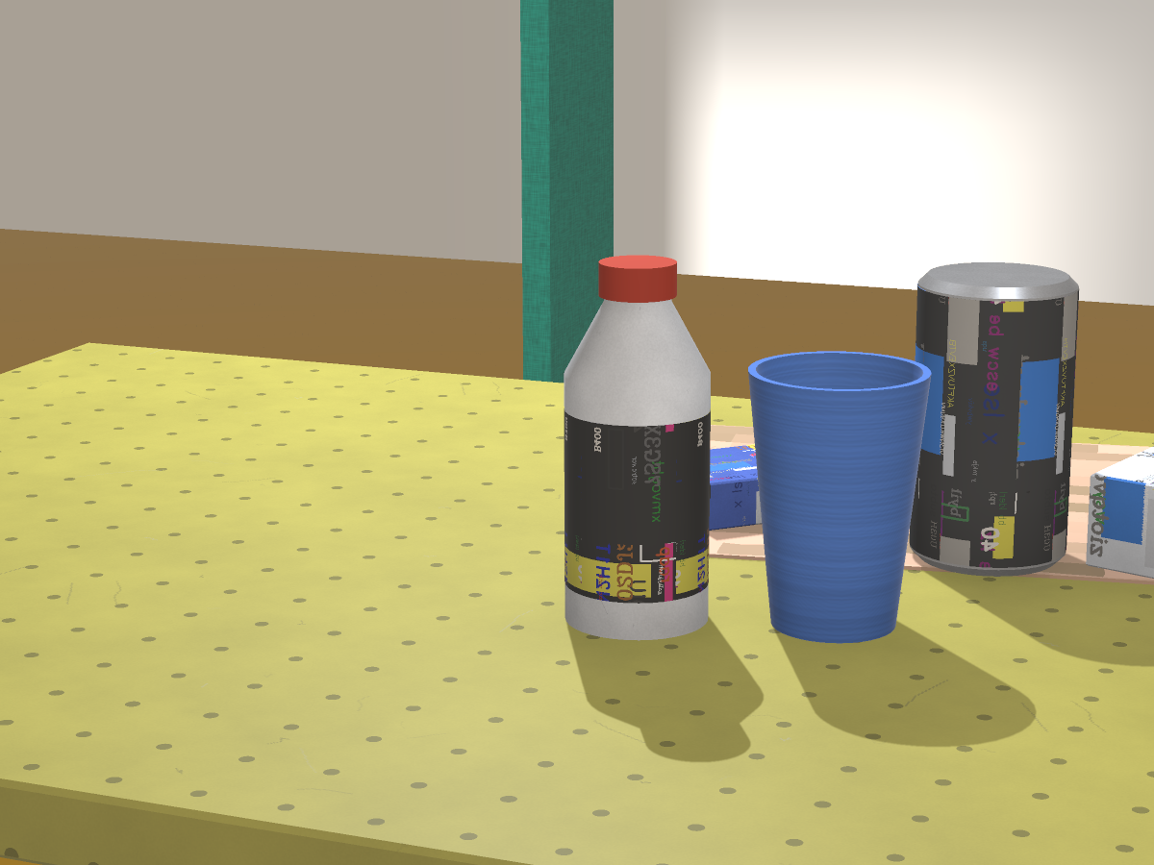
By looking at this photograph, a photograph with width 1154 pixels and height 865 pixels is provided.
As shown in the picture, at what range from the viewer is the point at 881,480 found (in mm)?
906

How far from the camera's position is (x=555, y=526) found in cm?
108.1

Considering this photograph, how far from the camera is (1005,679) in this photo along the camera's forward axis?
0.886 metres

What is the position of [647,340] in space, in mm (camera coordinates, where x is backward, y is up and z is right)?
(-910, 35, 27)

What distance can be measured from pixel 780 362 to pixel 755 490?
13.5 centimetres

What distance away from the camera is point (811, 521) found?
0.911 metres

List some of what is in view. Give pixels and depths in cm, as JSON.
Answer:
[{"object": "can", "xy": [995, 417], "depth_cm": 98.1}]

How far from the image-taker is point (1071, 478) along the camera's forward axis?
1152 millimetres

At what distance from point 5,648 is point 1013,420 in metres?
0.410

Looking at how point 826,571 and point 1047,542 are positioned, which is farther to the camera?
point 1047,542

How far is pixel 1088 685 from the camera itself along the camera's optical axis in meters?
0.879

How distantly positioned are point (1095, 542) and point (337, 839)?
1.309 feet

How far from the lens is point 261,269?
19.632 feet

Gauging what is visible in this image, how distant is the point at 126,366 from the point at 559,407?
273mm

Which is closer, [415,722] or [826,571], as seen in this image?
[415,722]

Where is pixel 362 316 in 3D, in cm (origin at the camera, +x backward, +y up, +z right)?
(-540.5, 26.0, -48.2)

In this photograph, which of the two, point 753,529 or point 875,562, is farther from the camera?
point 753,529

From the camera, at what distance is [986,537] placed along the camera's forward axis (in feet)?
3.261
